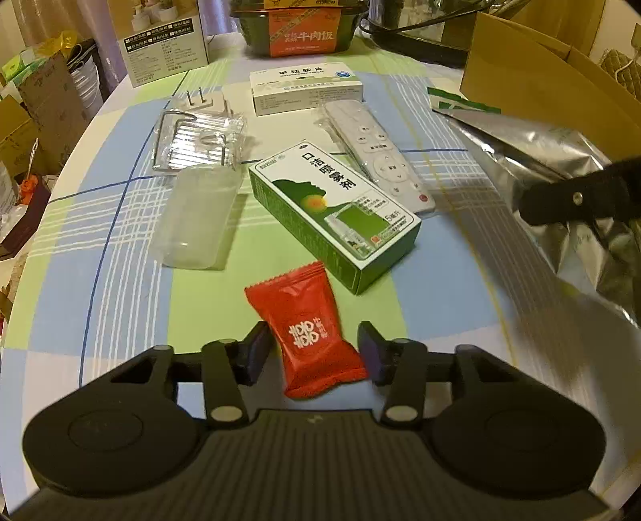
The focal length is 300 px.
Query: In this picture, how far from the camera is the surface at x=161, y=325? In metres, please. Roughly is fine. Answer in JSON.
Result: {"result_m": 0.17}
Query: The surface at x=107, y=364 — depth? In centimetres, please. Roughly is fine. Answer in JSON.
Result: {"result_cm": 15}
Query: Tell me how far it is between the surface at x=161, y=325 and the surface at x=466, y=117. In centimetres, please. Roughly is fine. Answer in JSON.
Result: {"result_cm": 22}
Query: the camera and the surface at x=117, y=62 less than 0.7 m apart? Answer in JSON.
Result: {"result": false}
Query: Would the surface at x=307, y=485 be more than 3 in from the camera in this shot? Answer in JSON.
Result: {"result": false}
